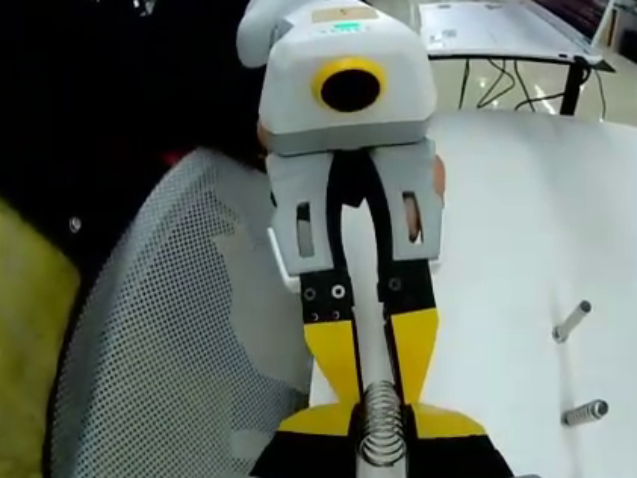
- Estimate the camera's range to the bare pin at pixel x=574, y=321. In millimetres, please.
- About 187 millimetres.
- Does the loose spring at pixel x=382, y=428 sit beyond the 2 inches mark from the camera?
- Yes.
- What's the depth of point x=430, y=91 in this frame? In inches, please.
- About 4.5 inches.
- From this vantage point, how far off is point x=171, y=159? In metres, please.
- About 0.237 metres.
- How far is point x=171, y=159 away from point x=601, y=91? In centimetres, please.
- About 316.5 centimetres.
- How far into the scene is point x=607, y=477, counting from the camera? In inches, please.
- About 4.7 inches.
